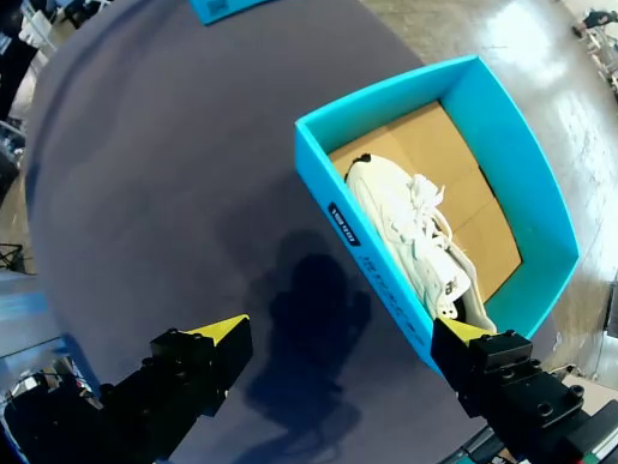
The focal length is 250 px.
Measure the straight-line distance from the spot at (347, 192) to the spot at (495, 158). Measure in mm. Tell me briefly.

Roughly 302 mm.

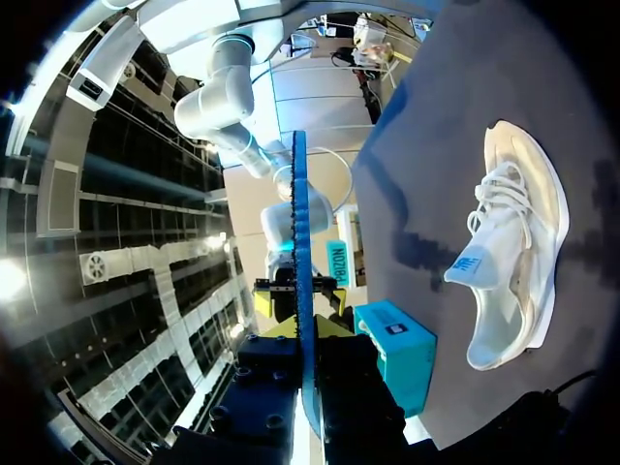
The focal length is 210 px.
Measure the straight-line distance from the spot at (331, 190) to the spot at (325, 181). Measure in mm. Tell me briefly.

Roughly 121 mm.

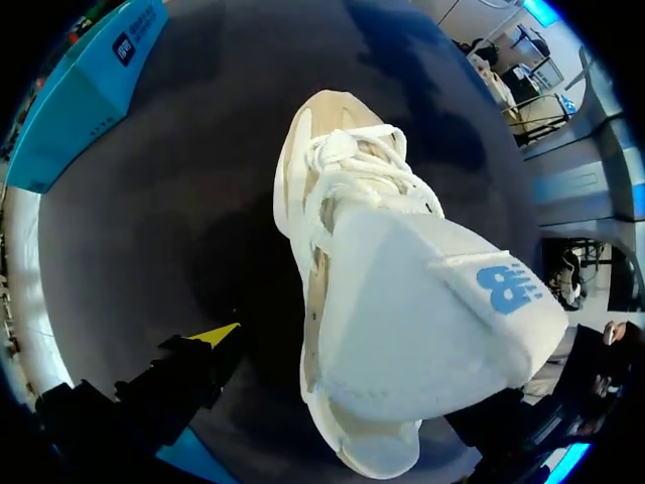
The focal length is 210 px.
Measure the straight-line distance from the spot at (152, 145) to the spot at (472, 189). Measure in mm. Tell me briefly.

Roughly 386 mm.

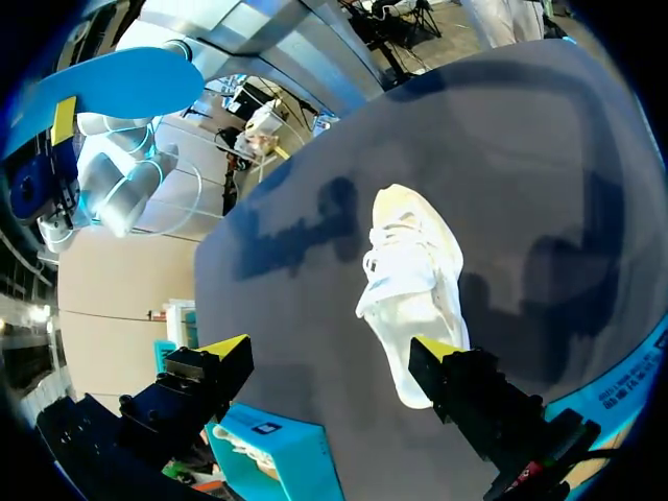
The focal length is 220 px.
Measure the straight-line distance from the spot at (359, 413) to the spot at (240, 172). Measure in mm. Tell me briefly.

Roughly 2734 mm.

